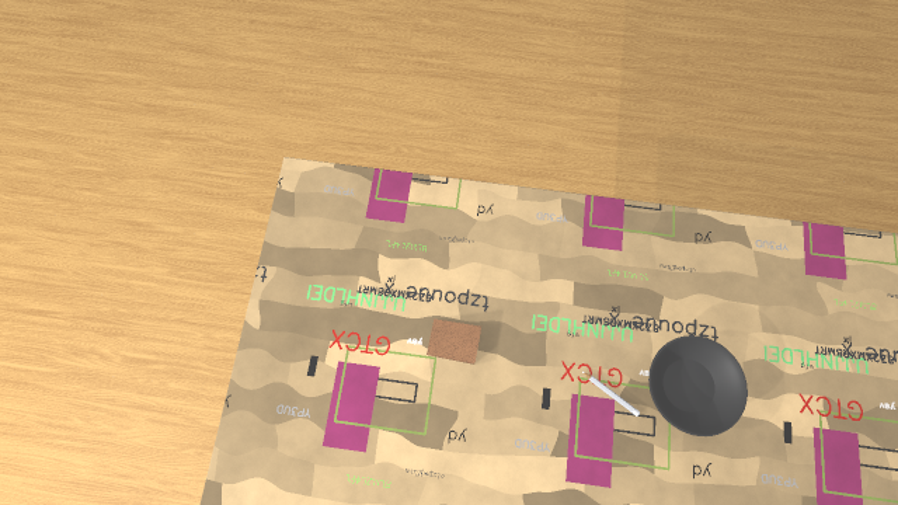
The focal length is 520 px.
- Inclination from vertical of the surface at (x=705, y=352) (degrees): 51
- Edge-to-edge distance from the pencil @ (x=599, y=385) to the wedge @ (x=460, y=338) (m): 0.17
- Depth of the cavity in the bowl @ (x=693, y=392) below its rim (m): 0.03
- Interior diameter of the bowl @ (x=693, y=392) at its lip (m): 0.14
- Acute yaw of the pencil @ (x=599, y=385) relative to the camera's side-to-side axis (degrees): 38
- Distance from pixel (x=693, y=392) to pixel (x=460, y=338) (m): 0.37
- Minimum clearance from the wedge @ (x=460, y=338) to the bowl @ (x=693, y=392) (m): 0.26
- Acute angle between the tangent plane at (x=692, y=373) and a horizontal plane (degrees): 0
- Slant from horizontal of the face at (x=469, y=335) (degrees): 15
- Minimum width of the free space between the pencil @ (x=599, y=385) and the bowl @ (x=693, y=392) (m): 0.03
